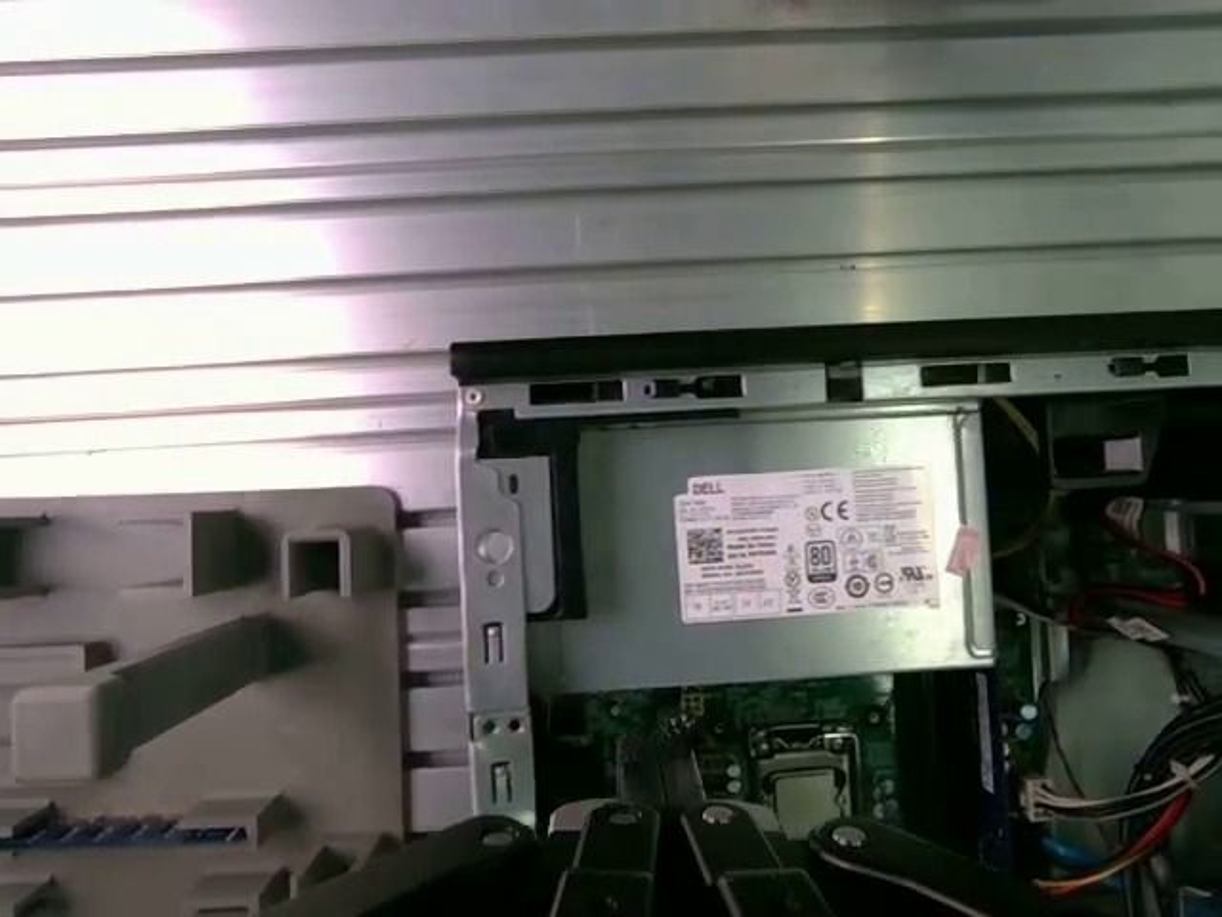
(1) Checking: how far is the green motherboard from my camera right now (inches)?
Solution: Approx. 14.2 inches.
